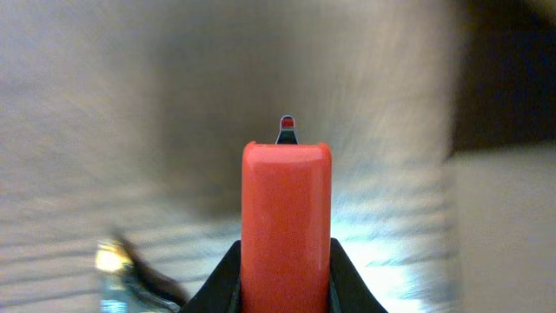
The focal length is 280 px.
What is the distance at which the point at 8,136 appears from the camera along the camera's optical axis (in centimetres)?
12.6

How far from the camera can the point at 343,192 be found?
0.13m

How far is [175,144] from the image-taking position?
0.13 metres

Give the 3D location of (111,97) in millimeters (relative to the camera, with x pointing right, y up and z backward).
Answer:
(-76, 27, -126)

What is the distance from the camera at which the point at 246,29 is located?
0.410 ft

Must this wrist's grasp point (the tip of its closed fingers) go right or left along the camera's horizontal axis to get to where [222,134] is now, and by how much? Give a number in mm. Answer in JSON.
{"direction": "left", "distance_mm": 25}

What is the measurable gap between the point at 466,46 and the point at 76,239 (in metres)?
0.20

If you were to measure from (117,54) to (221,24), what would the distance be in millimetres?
48

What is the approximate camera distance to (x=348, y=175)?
0.435 ft

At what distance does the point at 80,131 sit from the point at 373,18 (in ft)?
0.47

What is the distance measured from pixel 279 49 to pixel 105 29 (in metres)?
0.08

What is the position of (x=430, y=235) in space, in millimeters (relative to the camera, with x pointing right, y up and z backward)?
(73, -38, -137)

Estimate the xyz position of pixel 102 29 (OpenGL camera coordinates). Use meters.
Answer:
(-0.078, 0.056, -0.123)

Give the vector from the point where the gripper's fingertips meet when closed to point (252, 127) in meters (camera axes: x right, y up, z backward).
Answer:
(-0.012, 0.047, -0.034)

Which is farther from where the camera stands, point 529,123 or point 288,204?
point 529,123

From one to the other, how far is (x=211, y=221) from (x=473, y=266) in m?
0.13

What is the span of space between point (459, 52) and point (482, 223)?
0.272 ft

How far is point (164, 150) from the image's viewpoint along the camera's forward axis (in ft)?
0.42

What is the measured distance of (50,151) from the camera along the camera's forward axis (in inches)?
5.02

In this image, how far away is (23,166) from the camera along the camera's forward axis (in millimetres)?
128

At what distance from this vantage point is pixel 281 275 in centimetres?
6.1

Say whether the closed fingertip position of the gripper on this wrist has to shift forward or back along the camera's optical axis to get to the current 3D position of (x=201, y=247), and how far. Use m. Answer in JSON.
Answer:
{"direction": "forward", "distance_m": 0.039}

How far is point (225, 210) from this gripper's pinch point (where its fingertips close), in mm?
46

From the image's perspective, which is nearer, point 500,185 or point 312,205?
point 312,205
